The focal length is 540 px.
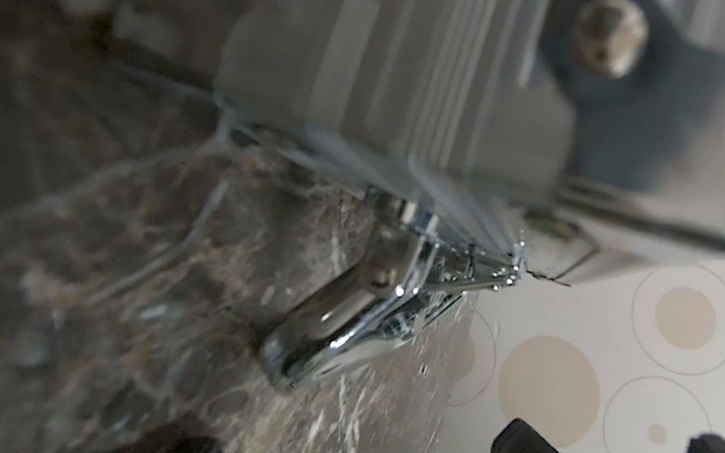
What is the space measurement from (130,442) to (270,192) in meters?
0.04

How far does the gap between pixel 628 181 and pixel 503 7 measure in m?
0.02

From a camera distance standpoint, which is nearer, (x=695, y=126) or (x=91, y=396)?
(x=695, y=126)

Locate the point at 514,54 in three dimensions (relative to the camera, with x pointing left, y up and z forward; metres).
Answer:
(-0.014, 0.015, 0.046)

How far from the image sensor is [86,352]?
74 mm

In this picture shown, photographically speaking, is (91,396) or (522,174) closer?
(522,174)

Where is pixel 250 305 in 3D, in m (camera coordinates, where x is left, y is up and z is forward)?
(0.020, -0.013, 0.108)

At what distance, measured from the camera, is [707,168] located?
0.04m

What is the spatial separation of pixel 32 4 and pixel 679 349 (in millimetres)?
598

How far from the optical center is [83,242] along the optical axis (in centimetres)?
6.7

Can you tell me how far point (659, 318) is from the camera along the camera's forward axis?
0.53 m

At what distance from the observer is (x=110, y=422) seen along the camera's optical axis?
82 mm

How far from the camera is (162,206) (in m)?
0.08

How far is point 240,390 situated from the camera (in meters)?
0.12

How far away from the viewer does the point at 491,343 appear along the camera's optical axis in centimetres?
58.2

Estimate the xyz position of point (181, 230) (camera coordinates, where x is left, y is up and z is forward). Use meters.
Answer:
(0.025, 0.000, 0.082)

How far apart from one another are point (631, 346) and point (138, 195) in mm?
565

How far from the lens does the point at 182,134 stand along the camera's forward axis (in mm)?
76

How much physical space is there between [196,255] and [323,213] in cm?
4.3

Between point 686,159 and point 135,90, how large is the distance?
2.32 inches
